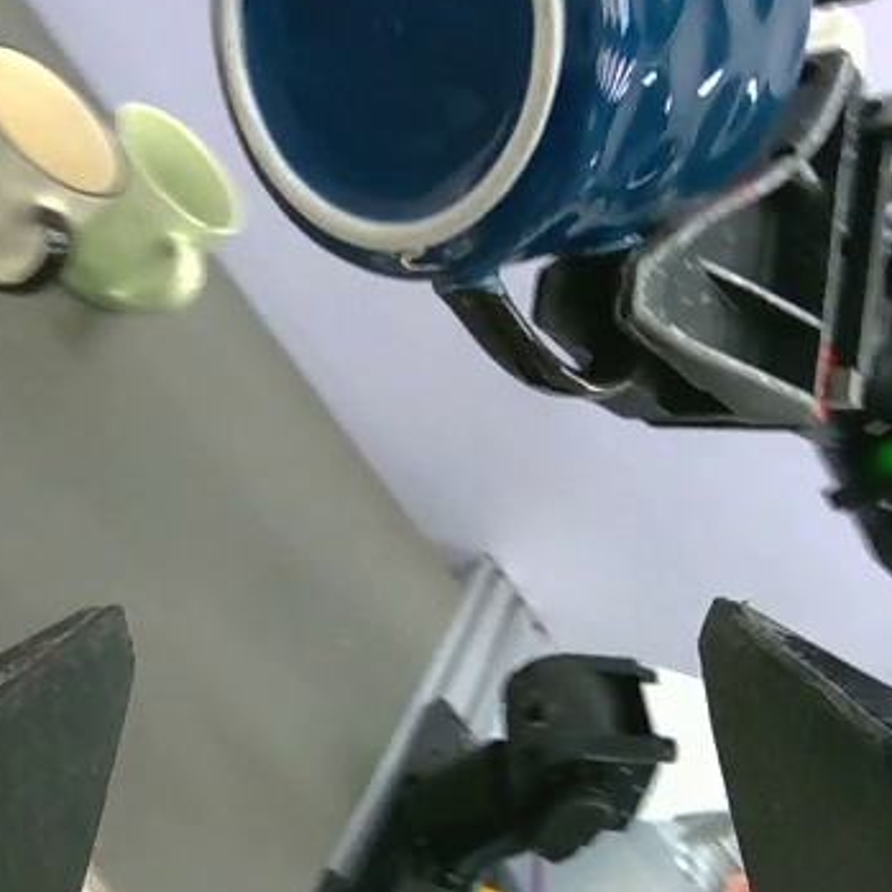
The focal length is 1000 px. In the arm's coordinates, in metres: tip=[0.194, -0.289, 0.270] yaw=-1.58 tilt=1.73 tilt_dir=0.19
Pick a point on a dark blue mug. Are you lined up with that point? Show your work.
Dark blue mug: pixel (479, 77)
Spot straight below the gripper: left of the image
Offset right in the image ≈ -0.042 m (measured in the arm's xy plane; from this camera angle, the point appears right of the landing spot)
Offset up in the image ≈ 0.061 m
Image right, in the arm's axes = (cos(yaw), sin(yaw)) = (cos(-1.58), sin(-1.58)) = (-0.009, -1.000)
Image up, in the arm's axes = (-sin(yaw), cos(yaw)) = (1.000, -0.009)
Move = offset right × image right + offset up × image up = -0.042 × (-0.009, -1.000) + 0.061 × (1.000, -0.009) = (0.061, 0.041) m
Goal = tip + move = (0.194, -0.289) + (0.061, 0.041) = (0.255, -0.248) m
Distance to move = √(0.061² + 0.041²) = 0.073 m
Lined up (within 0.02 m)? 0.073 ≥ 0.02, so no
